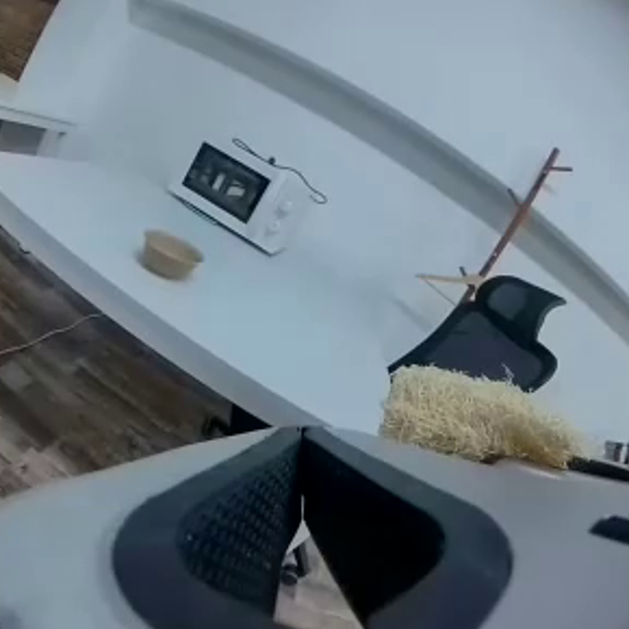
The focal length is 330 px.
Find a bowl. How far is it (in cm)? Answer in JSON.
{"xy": [163, 261], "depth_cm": 51.2}
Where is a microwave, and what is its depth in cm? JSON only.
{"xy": [261, 200], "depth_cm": 99.5}
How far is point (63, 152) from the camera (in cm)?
133.5
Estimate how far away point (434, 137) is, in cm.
123.8
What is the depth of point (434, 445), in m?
0.121
